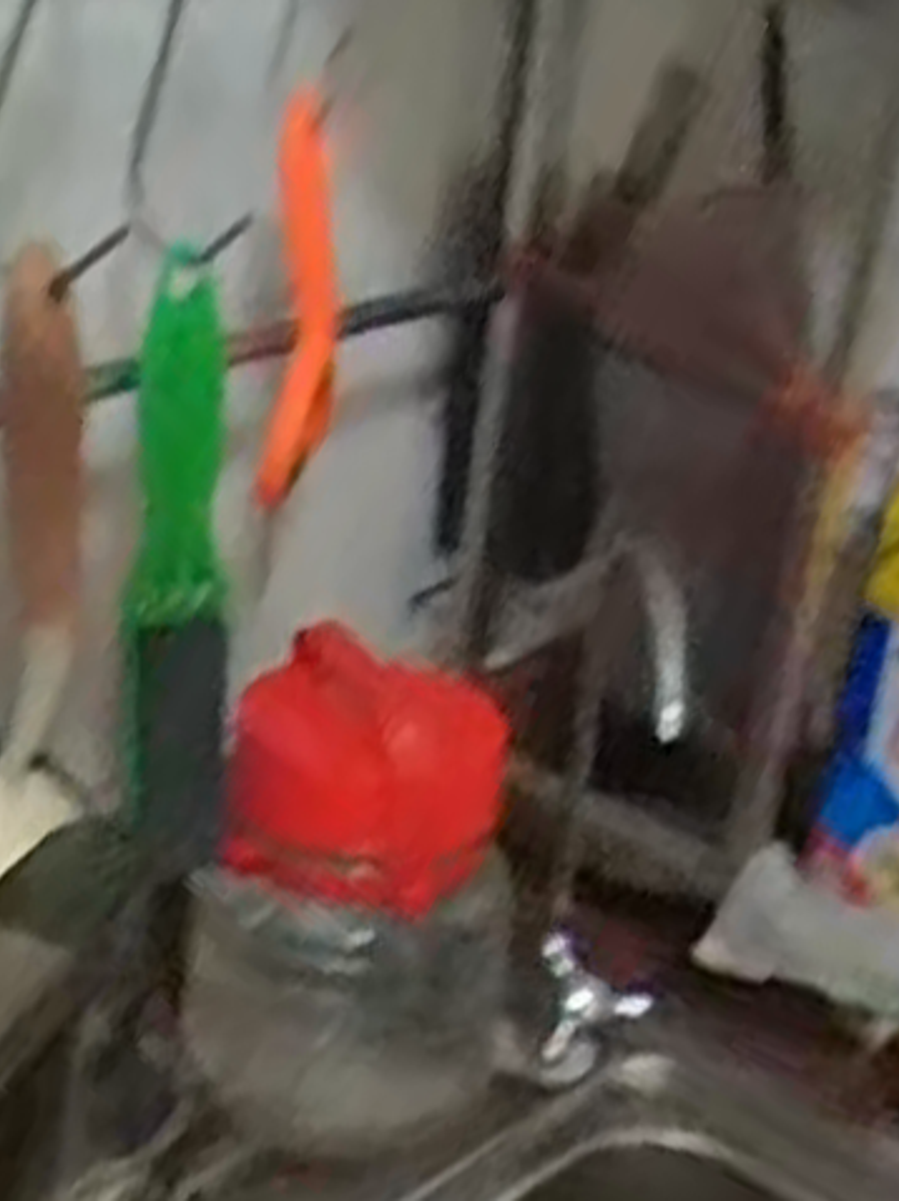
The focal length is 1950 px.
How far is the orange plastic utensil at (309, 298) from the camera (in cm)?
66.8
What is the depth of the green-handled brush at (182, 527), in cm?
64.8
